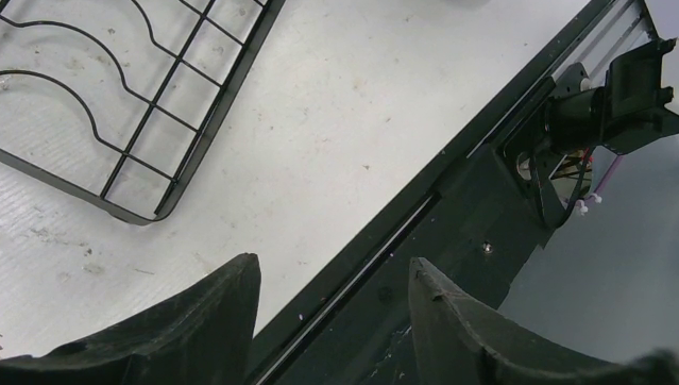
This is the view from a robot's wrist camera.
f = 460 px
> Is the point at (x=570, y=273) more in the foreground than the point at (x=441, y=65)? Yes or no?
no
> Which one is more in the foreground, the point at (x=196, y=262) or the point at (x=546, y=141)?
The nearer one is the point at (x=196, y=262).
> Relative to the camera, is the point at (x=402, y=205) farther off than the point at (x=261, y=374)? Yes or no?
yes
